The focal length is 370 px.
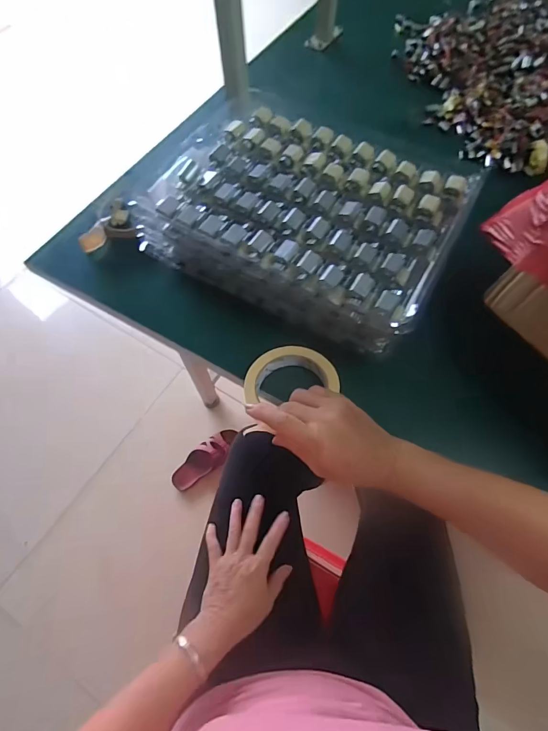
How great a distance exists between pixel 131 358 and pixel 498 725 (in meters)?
1.14

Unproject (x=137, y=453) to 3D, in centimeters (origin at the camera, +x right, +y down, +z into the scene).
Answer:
(-40.8, 26.4, 112.3)

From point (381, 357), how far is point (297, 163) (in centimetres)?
27.0

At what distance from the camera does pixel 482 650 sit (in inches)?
24.48

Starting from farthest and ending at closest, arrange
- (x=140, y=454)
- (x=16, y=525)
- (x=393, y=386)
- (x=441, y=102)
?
(x=16, y=525) > (x=140, y=454) > (x=441, y=102) > (x=393, y=386)

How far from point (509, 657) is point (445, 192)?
2.310 feet

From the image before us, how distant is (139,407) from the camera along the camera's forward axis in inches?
45.29

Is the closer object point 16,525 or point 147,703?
point 147,703

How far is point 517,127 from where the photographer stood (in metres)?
0.59

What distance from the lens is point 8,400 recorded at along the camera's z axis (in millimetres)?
1253

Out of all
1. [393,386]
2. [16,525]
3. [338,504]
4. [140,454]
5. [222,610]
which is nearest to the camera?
[222,610]

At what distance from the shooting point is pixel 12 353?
127.7 centimetres

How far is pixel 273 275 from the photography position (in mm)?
413

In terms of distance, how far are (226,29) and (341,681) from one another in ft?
2.80

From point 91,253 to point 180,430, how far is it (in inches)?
27.81

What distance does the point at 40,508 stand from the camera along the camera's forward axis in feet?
4.30

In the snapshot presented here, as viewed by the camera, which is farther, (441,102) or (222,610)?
(441,102)

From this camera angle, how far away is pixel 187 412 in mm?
1148

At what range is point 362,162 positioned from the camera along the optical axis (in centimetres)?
48.2

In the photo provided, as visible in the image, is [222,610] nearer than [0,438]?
Yes

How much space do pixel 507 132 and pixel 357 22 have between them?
0.48 m

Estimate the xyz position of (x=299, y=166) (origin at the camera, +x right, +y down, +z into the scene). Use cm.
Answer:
(3.2, -25.4, 47.8)

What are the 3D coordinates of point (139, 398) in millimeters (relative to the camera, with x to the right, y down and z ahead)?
(-413, 101, 1153)
